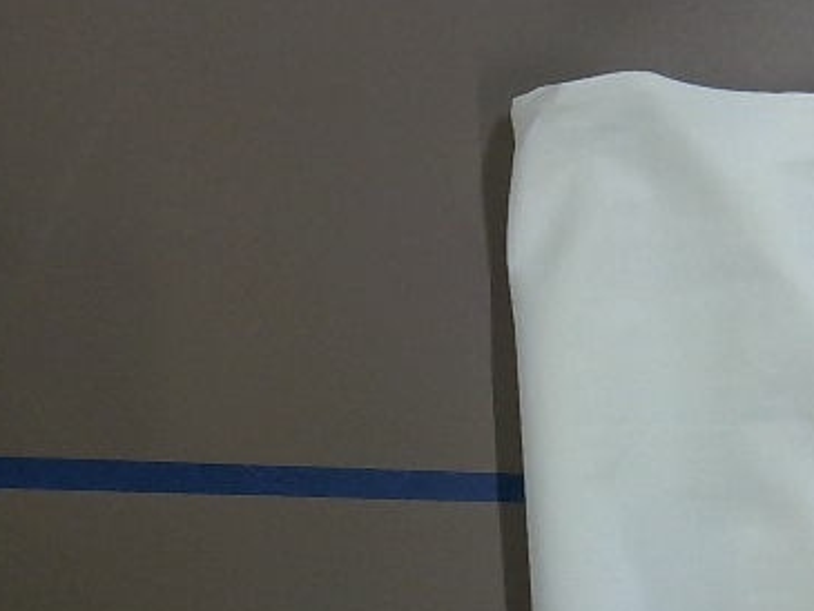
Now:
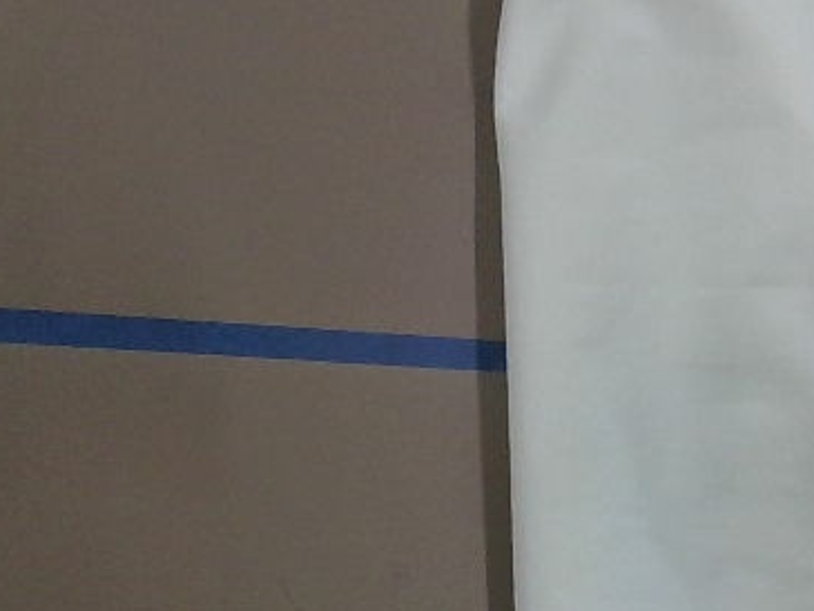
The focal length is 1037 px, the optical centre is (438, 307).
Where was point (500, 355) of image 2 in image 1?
[518, 488]
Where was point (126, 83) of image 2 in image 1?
[178, 250]
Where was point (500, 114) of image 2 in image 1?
[513, 269]
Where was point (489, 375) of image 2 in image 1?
[509, 506]
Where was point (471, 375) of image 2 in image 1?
[493, 507]
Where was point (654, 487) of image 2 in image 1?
[662, 609]
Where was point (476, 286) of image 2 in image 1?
[495, 425]
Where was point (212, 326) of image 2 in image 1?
[259, 470]
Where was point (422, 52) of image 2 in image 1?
[442, 212]
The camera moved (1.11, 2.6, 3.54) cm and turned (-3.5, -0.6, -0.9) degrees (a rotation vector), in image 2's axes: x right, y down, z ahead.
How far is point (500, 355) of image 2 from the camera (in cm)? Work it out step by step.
Match in image 1: (518, 488)
Lens distortion: small
With the camera's turn undone = (518, 488) rotated by (3.5, 0.6, 0.9) degrees = (526, 425)
Shift in y = 425 - 355 = 70 px
Pixels from centre = 425 - 307 = 118 px
Depth = (focal length * move down - pixels from centre * move ahead) / shift = (1037 * 2.6 - 118 * 3.54) / 70 = (2696.2 - 417.72) / 70 = 2278.48 / 70 = 32.5 cm
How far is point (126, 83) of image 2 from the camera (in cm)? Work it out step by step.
Match in image 1: (178, 250)
Lens distortion: small
With the camera's turn undone = (178, 250) rotated by (3.5, 0.6, 0.9) degrees = (190, 182)
Shift in y = 182 - 83 = 99 px
Pixels from centre = 182 - 307 = -125 px
Depth = (focal length * move down - pixels from centre * move ahead) / shift = (1037 * 2.6 - (-125) * 3.54) / 99 = (2696.2 - (-442.5)) / 99 = 3138.7 / 99 = 31.7 cm
